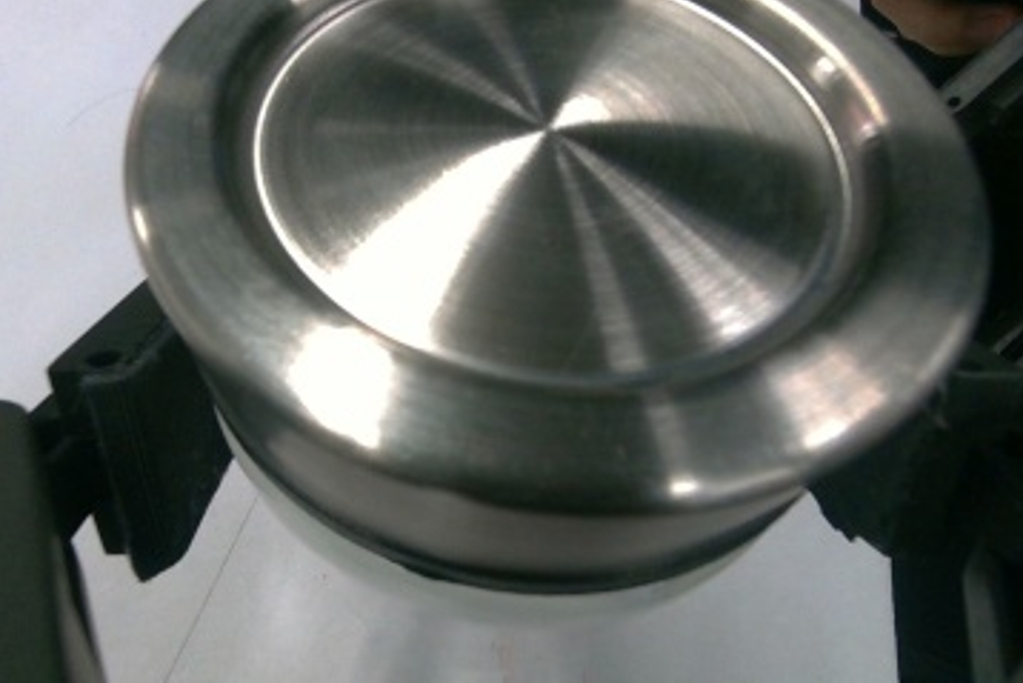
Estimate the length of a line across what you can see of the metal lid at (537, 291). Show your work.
True size ≈ 8.3 cm
Endpoints: (155, 291), (981, 291)
Size in the image = 981 - 155 = 826 px
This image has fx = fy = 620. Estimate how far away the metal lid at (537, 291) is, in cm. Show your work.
Depth = focal length × true size / size in the image = 620 × 8.3 / 826 = 6.2 cm
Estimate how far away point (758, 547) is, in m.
0.200
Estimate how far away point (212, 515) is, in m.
0.198
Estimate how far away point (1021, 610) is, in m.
0.060
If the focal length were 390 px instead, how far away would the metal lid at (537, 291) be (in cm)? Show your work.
Depth = focal length × true size / size in the image = 390 × 8.3 / 826 = 3.9 cm
